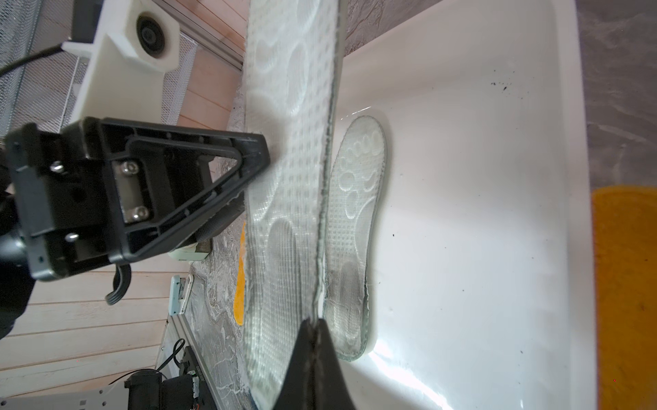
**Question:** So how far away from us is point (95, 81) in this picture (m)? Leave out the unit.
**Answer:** 0.116

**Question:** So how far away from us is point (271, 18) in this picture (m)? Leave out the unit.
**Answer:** 0.120

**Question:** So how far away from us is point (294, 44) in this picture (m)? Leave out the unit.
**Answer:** 0.106

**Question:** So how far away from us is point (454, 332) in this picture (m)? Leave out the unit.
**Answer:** 0.188

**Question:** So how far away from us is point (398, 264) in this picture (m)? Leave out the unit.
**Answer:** 0.231

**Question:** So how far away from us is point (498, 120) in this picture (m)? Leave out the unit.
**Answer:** 0.194

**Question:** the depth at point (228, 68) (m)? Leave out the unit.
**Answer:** 0.677

